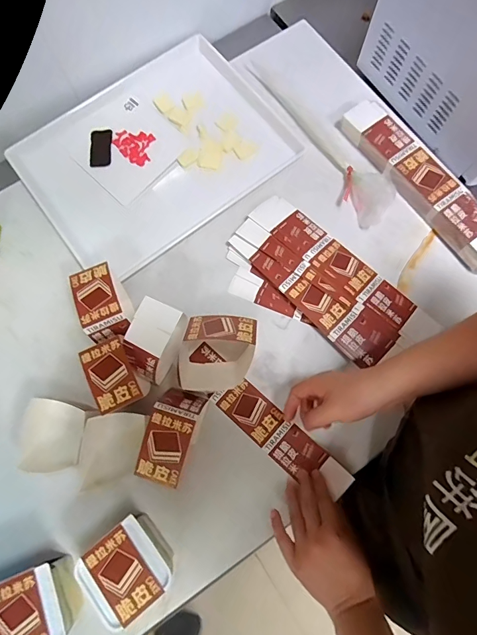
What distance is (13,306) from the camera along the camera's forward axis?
0.625 metres

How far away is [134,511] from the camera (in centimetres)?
54.2

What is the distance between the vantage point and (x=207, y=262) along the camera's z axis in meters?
0.632

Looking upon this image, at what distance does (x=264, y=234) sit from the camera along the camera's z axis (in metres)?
0.616

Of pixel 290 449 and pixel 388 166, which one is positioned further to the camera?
pixel 388 166

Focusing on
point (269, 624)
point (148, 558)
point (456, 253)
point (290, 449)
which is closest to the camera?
point (148, 558)

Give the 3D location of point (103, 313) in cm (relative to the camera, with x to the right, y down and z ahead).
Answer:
(-19.0, -0.5, 52.8)

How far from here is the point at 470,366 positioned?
378 mm

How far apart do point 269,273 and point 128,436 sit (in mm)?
330

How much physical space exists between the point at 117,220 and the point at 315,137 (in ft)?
1.240

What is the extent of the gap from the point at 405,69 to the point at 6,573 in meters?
0.995

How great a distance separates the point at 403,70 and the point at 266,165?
277 millimetres

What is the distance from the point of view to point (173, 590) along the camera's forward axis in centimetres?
51.3

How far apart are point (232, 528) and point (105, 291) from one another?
0.389 meters

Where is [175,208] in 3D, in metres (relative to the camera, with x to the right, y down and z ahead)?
(-0.108, -0.189, 0.650)

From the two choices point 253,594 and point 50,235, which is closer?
point 50,235

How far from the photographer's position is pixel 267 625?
1.326 metres

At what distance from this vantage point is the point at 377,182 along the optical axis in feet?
2.086

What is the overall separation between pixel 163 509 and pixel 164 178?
21.04 inches

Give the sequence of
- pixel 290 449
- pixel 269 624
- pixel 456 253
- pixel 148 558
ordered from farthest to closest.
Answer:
pixel 269 624
pixel 456 253
pixel 290 449
pixel 148 558

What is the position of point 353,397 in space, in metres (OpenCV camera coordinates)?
(0.130, 0.090, 0.428)

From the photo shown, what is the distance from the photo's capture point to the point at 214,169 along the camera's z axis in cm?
66.2

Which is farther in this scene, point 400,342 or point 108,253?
point 108,253
